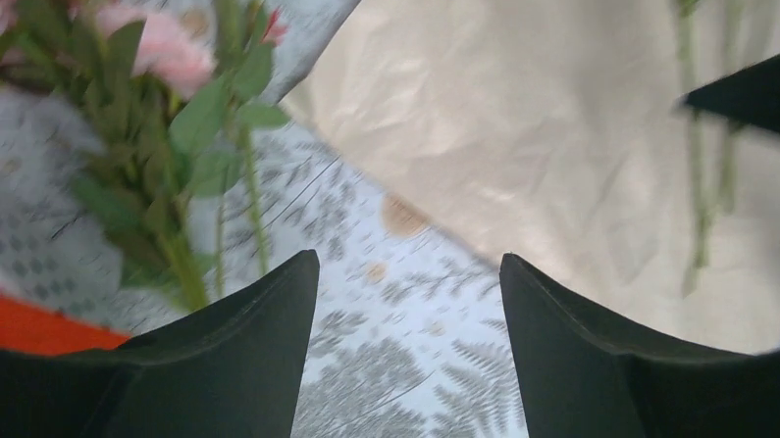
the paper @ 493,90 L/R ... right
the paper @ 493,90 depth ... 0.35 meters
